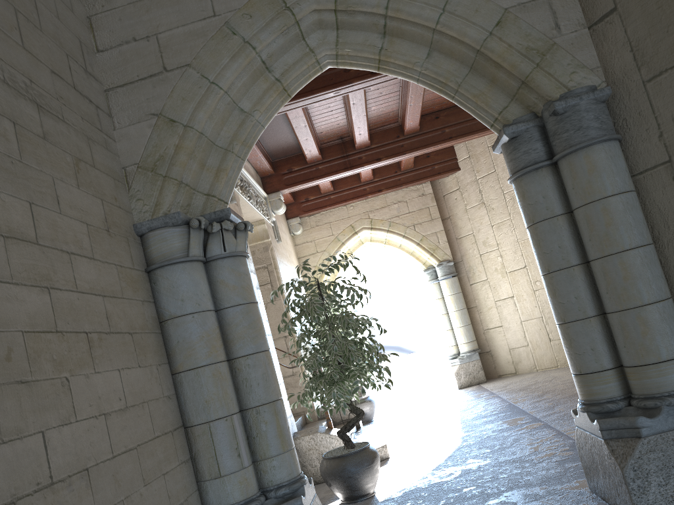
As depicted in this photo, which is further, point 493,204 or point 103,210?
point 493,204

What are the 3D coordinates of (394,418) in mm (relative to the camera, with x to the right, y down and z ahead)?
(687, 1660, 6960)

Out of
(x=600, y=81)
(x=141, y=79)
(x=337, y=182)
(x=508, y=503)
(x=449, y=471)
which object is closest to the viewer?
(x=600, y=81)

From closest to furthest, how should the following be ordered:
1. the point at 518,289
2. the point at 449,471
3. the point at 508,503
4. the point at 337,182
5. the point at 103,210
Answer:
the point at 103,210 < the point at 508,503 < the point at 449,471 < the point at 518,289 < the point at 337,182

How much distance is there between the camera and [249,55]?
263 centimetres

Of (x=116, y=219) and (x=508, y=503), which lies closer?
(x=116, y=219)

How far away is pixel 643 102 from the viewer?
2409mm

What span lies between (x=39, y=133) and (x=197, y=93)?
83 centimetres

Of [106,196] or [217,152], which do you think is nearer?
[106,196]

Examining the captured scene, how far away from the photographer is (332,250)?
839cm

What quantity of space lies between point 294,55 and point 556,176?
1.33 m

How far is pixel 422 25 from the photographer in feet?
8.61

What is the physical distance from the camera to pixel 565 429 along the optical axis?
4178 mm

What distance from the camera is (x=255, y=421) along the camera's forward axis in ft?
8.50

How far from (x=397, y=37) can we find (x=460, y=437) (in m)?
3.33

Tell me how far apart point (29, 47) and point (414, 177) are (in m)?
6.59

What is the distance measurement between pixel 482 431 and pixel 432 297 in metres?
3.68

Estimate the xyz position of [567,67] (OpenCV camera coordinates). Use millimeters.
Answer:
(985, -907, 2489)

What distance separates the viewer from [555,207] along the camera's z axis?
257 cm

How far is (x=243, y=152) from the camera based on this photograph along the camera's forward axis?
279 centimetres

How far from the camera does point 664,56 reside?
229 centimetres

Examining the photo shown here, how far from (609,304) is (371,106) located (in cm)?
427

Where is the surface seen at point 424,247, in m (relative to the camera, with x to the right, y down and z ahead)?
(1.25, -0.46, 8.29)
